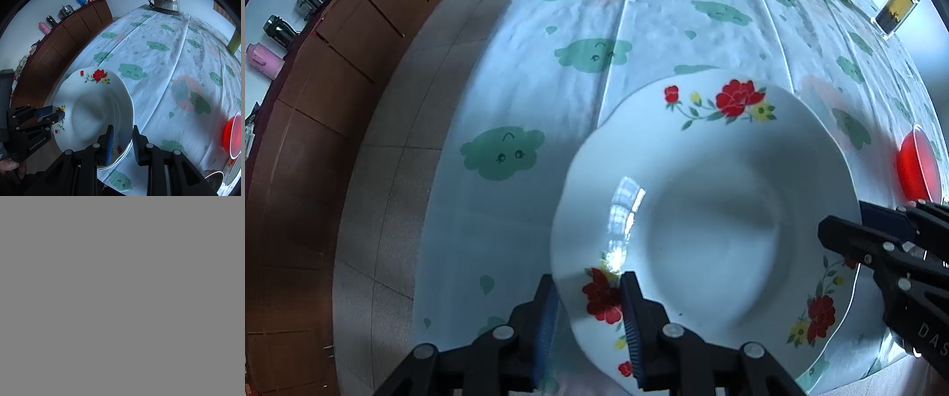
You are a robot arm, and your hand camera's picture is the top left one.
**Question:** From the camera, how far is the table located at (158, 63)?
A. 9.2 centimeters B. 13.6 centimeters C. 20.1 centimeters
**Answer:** C

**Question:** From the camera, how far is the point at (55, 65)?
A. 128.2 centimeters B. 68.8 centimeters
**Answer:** A

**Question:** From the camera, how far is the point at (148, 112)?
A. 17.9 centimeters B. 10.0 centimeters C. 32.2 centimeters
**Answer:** A

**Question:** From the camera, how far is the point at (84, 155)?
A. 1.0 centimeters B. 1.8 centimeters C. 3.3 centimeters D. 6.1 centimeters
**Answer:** D

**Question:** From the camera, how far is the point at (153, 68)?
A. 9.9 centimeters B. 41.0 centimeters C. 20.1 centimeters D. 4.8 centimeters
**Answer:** C

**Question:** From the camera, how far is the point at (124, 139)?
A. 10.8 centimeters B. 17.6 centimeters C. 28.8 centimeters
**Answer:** A

